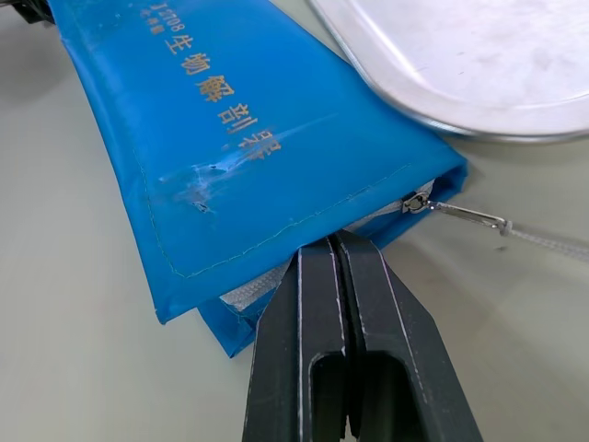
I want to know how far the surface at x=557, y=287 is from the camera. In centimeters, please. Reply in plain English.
Approximately 8.9cm.
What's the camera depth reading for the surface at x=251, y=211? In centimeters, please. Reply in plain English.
About 9.4cm.
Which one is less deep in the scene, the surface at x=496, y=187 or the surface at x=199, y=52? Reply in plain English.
Looks like the surface at x=496, y=187.
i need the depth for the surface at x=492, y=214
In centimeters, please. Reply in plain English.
Roughly 10.1cm.
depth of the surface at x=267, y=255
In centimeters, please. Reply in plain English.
About 8.6cm.
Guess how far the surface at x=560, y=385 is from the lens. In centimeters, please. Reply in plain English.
Roughly 7.8cm.
